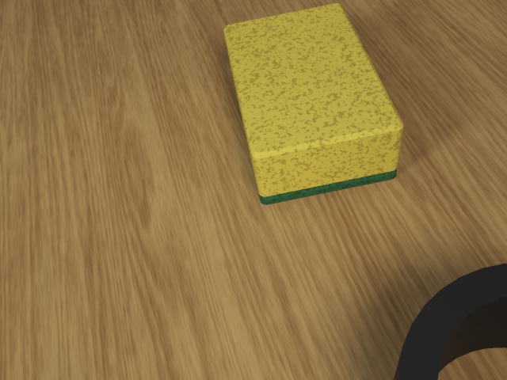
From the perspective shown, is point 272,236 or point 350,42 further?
point 350,42

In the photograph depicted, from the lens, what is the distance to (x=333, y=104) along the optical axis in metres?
0.259

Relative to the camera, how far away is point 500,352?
212 mm

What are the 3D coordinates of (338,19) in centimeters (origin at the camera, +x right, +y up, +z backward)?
(5.0, 10.1, -30.4)

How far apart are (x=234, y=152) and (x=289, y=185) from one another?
0.052 metres

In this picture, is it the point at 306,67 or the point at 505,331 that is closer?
the point at 505,331

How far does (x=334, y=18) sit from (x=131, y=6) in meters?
0.191

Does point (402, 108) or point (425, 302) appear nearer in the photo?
point (425, 302)

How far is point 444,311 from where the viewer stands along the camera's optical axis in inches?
6.92

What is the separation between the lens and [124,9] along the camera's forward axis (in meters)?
0.416

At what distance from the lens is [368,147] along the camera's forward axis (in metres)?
0.251

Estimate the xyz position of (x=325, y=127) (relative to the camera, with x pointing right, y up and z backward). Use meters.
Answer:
(0.035, 0.030, -0.249)

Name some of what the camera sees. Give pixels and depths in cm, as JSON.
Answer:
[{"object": "sponge", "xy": [311, 104], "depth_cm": 26.1}]

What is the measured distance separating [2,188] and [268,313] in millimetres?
180

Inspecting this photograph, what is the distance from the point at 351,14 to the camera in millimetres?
374

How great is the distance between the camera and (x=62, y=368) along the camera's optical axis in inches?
9.06

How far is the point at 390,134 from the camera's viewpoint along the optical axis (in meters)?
0.247

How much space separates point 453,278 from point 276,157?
3.88 inches
